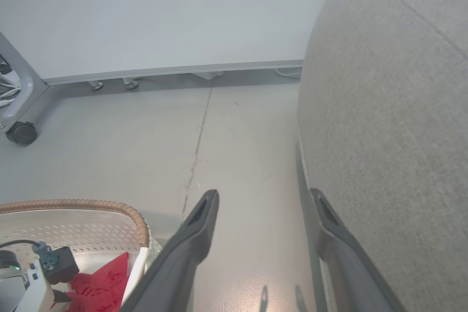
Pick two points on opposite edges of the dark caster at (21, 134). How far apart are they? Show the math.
Real span ≈ 5.7 cm
Opposite edges: (14, 142), (32, 124)
Span in the image = √((32 − 14)² + (142 − 124)²) = 25 px
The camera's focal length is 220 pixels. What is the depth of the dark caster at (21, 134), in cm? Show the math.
Depth = focal length × real span / span in the image = 220 × 5.7 / 25 = 50.2 cm
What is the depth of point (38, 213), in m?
0.256
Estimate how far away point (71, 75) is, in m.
0.563
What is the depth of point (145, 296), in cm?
5.7
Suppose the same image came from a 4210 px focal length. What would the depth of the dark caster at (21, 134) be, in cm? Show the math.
Depth = focal length × real span / span in the image = 4210 × 5.7 / 25 = 959.9 cm
